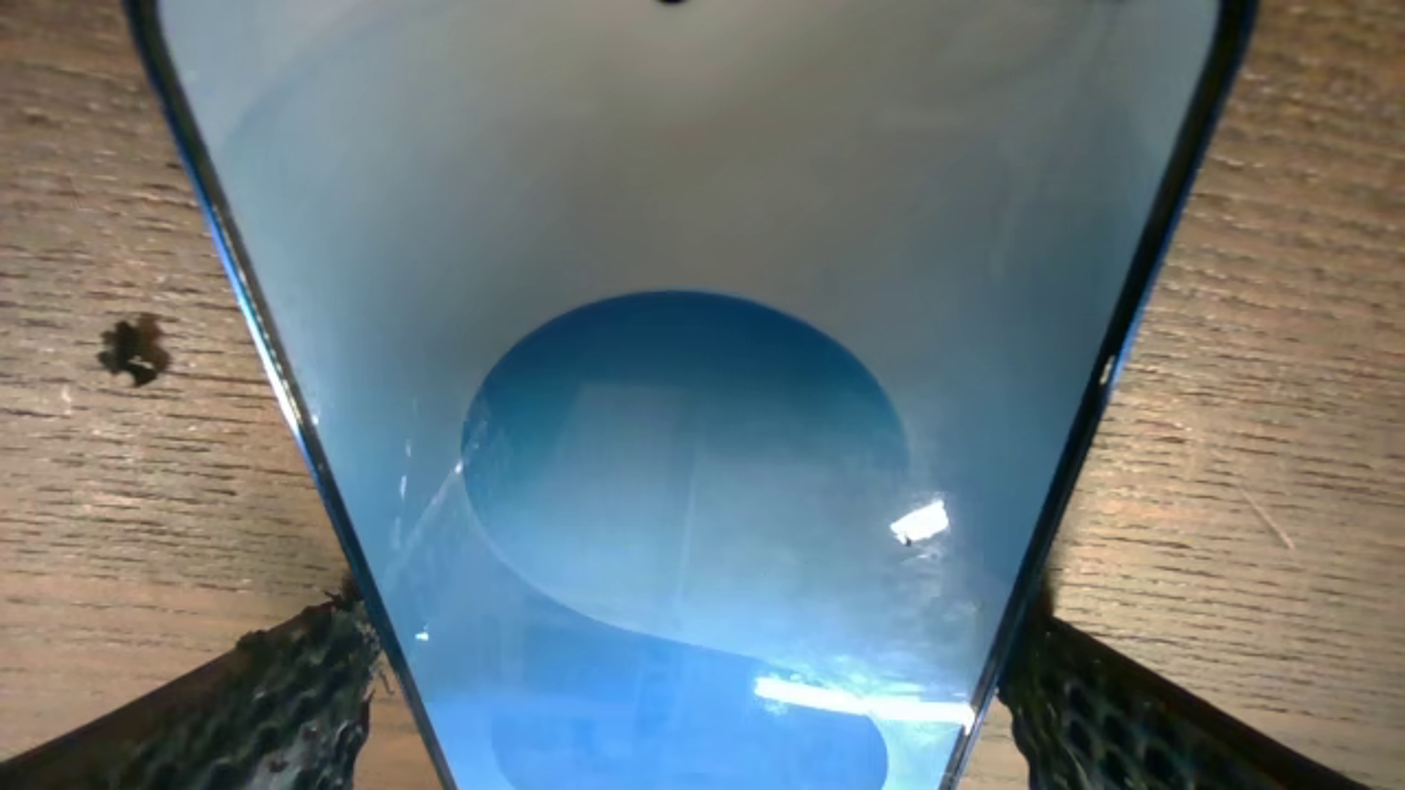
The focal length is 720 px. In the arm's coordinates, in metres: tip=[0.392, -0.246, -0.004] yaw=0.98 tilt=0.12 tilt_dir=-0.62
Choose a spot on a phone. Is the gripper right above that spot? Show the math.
Phone: at (690, 262)
Going straight down, the gripper lands at: (696, 649)
Offset right in the picture ~ -0.002 m
Offset up in the picture ~ 0.054 m
Picture right, in the arm's axes = (cos(yaw), sin(yaw)) = (cos(0.98), sin(0.98)) = (0.557, 0.830)
Picture up, in the arm's axes = (-sin(yaw), cos(yaw)) = (-0.830, 0.557)
Move = offset right * picture right + offset up * picture up = -0.002 * (0.557, 0.830) + 0.054 * (-0.830, 0.557) = (-0.046, 0.028) m
Target = tip + move = (0.392, -0.246) + (-0.046, 0.028) = (0.346, -0.218) m
Distance to move = sqrt((-0.046)**2 + 0.028**2) = 0.054 m
Lined up (within 0.02 m)? 0.054 >= 0.02, so no
